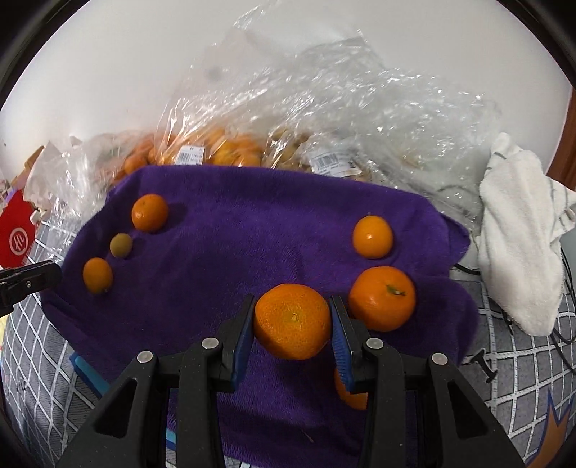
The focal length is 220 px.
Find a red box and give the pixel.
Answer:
[16,235]

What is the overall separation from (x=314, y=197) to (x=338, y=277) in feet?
0.239

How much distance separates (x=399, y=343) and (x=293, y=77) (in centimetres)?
29.4

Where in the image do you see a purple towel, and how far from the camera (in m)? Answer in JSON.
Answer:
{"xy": [252, 234], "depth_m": 0.188}

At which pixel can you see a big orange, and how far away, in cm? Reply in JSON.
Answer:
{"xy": [292, 320], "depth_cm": 9.5}

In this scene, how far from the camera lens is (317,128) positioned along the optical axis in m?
0.221

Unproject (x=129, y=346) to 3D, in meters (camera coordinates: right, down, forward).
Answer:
(-0.126, 0.079, 0.124)

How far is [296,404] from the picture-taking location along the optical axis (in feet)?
0.349

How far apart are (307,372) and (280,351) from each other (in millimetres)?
41

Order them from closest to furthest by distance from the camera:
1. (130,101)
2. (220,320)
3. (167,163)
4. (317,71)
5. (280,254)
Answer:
(220,320)
(280,254)
(317,71)
(167,163)
(130,101)

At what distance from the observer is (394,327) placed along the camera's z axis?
11.6 centimetres

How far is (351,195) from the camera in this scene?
18.0 cm

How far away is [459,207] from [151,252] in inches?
13.01

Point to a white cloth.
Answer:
(522, 230)

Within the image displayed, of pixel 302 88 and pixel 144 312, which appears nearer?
pixel 144 312

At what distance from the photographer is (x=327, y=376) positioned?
11.6cm

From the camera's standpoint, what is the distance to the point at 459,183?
212mm

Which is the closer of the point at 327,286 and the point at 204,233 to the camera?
the point at 327,286

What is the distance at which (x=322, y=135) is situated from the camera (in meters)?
0.210

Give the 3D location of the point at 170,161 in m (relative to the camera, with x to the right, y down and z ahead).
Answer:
(-0.167, -0.114, 0.256)

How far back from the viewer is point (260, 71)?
214mm
